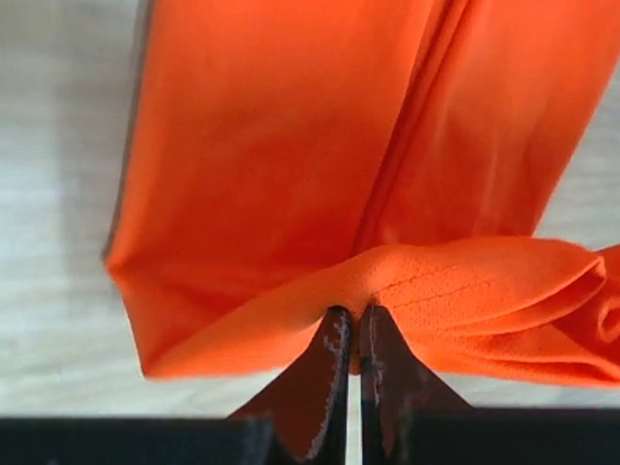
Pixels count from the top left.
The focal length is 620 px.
What's the distance to the spot at pixel (297, 5) from the camera position? (in centimeters) Reply in plain English.
Maybe 20.4 centimeters.
At what distance from the camera does the spot at pixel (356, 52) appear? (in centimeters) Reply in plain English.
I'd say 22.4 centimeters.
Find how much deeper the spot at pixel (612, 400) is than the spot at pixel (106, 429) in this image. (in centimeters) Reply in plain English.
Close to 52.4 centimeters.
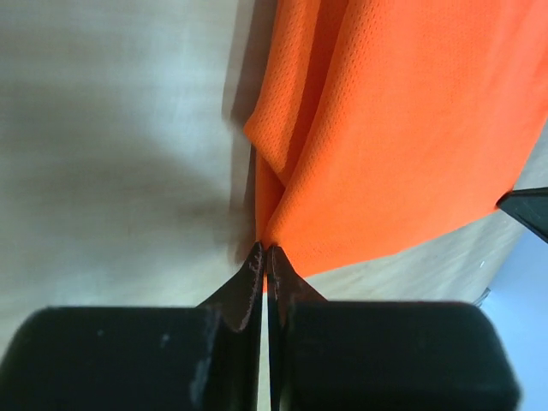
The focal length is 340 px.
What's the distance to the spot at pixel (94, 209) from the camera position? (in centimeters) Reply in plain English.
Maybe 10.8 centimeters.
At what distance from the camera does the spot at pixel (53, 236) appear? (in centimeters) Reply in plain English.
I'd say 10.4 centimeters.
Find how much deeper the spot at pixel (220, 248) is than the spot at pixel (34, 35) in this image. (in centimeters) Reply in plain English.
Close to 7.4 centimeters.
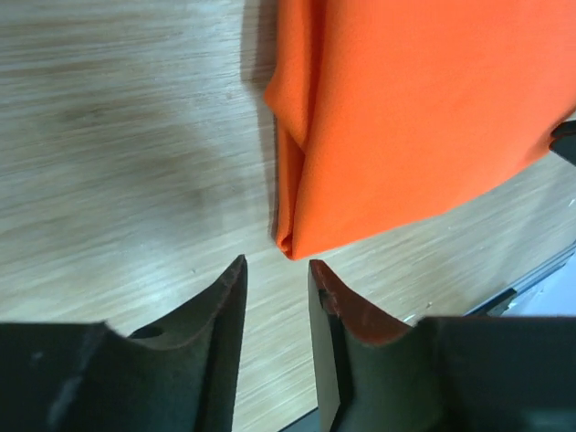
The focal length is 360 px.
What's the distance to the spot at pixel (523, 269) from the camera position? (in centimeters) Reply in plain English.
Maybe 53.4 centimeters.
At what distance from the camera does the spot at pixel (246, 137) appear? (in centimeters) Reply in plain English.
I'd say 13.9 centimeters.
Find how much deeper the spot at pixel (365, 120) is than the spot at pixel (110, 383) in this image. (in centimeters) Reply in plain English.
Close to 11.2 centimeters.
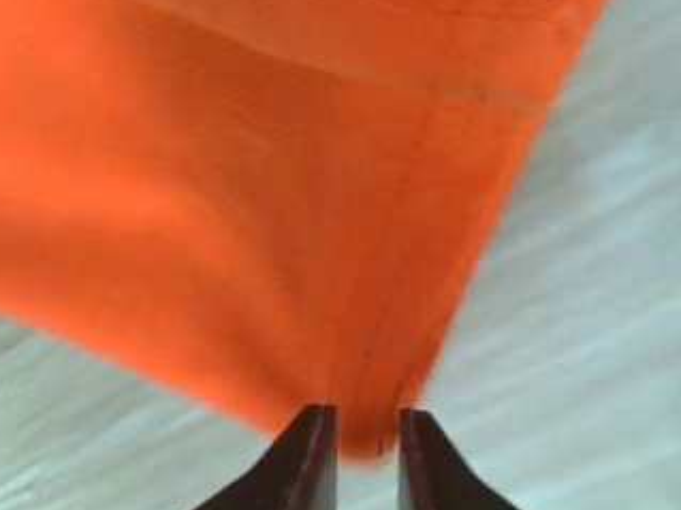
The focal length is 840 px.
What's the distance to the spot at pixel (460, 173) from the camera position? (in centimeters) Reply in plain English.
Maybe 15.2 centimeters.
At what distance from the camera does the spot at pixel (498, 291) appear? (in centimeters) Reply in plain English.
I'd say 17.2 centimeters.
